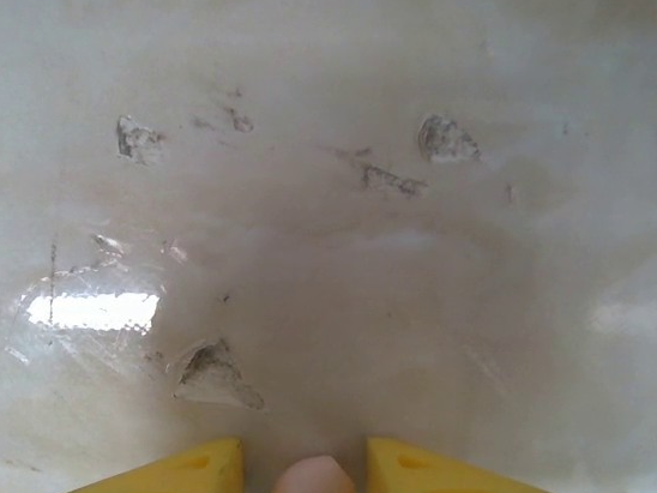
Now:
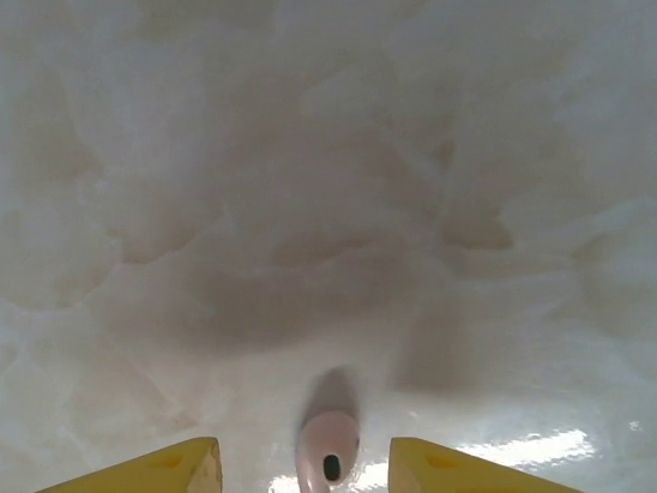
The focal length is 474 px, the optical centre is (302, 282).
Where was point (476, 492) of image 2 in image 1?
on the gripper
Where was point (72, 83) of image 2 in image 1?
out of view
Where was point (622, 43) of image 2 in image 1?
out of view
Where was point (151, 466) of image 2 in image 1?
on the gripper
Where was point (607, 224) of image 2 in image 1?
out of view
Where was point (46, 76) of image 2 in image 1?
out of view
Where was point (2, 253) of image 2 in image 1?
out of view
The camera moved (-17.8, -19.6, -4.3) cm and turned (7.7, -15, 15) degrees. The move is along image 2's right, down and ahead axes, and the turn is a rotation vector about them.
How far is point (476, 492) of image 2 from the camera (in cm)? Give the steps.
Match in image 1: it moves with the camera, so can't triangulate
Depth ≈ 7.0 cm
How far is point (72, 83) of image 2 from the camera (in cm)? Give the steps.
Match in image 1: out of view, so can't triangulate
Depth ≈ 10.5 cm
